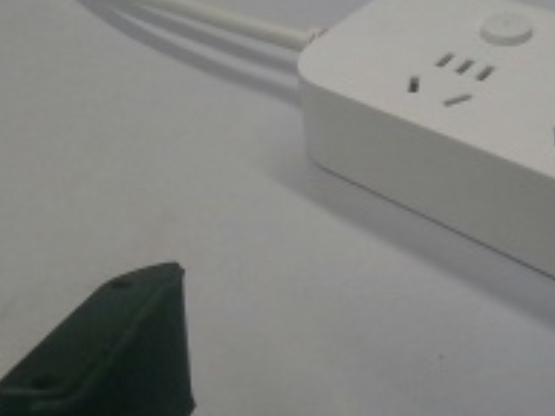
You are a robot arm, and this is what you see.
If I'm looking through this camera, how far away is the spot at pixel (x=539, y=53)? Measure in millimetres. Looks like 167 millimetres.
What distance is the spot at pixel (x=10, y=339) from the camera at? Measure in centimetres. Close to 16.6 centimetres.
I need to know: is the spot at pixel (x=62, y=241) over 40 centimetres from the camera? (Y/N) N.
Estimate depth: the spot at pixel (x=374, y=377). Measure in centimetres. Roughly 14.0 centimetres from the viewpoint.
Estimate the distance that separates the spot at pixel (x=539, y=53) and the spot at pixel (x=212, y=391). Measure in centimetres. Roughly 12.3 centimetres in a straight line.
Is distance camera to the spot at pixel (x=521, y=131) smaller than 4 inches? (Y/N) N.
